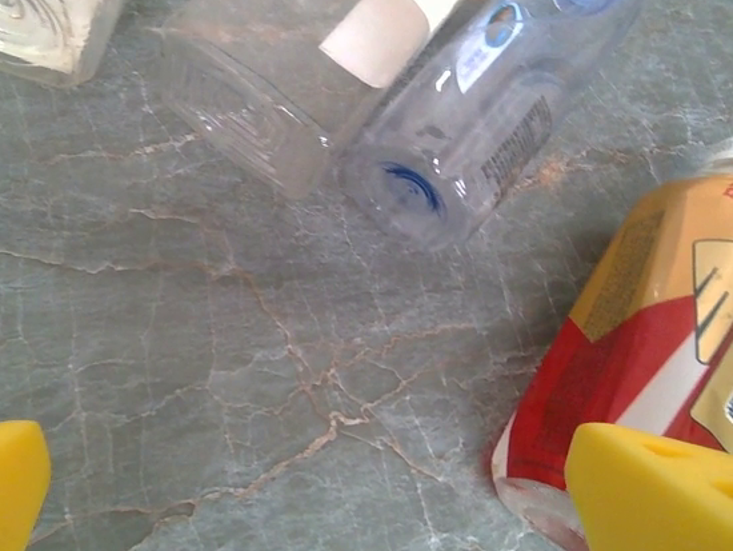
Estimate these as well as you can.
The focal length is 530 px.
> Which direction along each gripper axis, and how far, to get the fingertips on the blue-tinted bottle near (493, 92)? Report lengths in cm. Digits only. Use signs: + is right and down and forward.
(6.4, -4.3, 11.8)
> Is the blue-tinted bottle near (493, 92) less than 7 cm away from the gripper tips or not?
No.
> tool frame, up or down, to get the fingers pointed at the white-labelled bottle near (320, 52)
up
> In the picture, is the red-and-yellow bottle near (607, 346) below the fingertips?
No.
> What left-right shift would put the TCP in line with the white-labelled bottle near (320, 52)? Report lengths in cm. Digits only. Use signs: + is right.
0.4
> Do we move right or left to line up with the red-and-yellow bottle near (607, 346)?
right
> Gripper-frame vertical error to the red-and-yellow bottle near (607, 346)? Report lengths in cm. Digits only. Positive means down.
3.2
